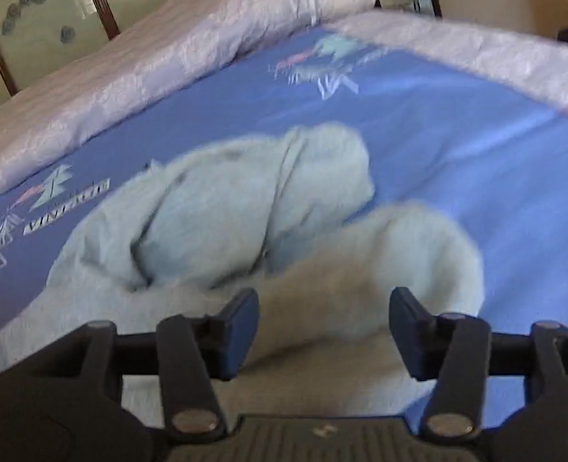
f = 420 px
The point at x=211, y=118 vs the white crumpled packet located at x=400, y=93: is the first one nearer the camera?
Not found

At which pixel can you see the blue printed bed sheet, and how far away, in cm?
x=504, y=147, 30 centimeters

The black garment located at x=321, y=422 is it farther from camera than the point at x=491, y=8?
Can't see any black garment

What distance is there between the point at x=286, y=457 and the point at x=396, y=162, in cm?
About 32 centimeters

